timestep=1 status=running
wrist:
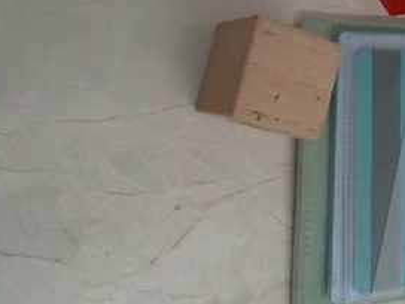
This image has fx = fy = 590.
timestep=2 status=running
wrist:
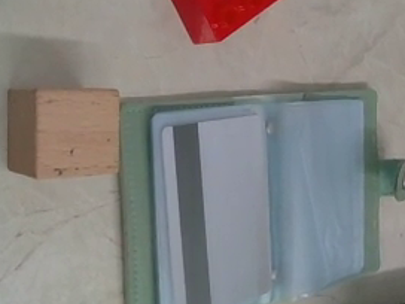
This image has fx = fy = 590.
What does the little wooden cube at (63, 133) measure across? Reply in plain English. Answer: Approximately 3.9 cm.
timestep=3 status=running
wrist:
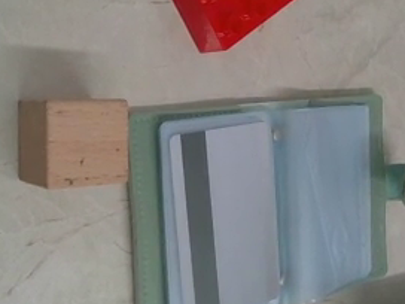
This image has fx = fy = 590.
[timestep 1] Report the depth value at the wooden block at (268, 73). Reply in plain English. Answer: The wooden block at (268, 73) sits about 16.4 cm away.
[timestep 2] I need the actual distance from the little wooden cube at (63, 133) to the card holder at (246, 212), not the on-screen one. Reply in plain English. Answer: I get 10.6 cm.
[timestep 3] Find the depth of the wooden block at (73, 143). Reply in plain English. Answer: Depth: 19.6 cm.
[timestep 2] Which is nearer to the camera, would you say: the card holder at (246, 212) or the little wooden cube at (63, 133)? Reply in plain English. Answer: Pretty sure it's the little wooden cube.
